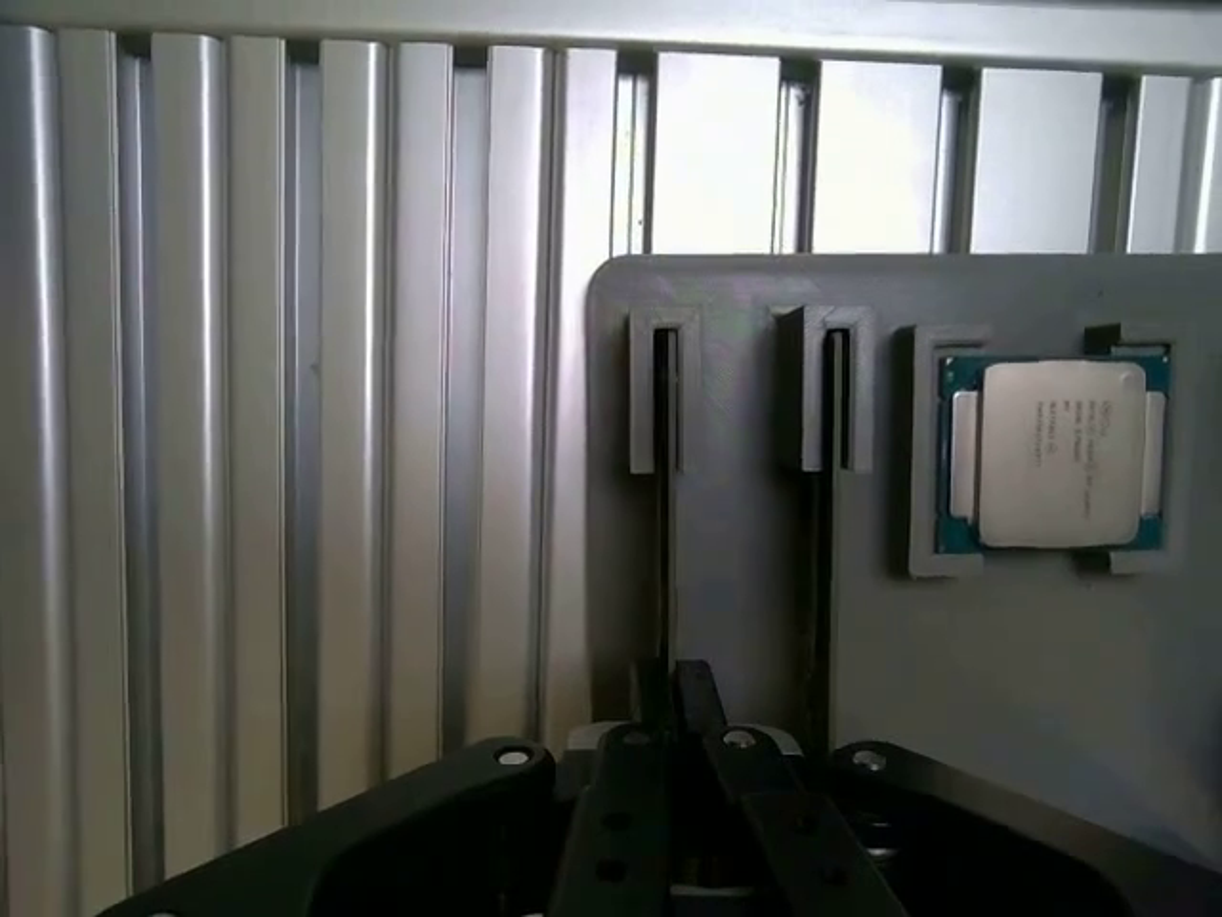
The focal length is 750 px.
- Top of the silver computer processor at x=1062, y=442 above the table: 0.020 m
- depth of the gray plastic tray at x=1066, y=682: 0.187 m
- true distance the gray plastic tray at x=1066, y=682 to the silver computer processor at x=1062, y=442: 0.063 m
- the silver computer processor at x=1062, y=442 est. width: 0.038 m
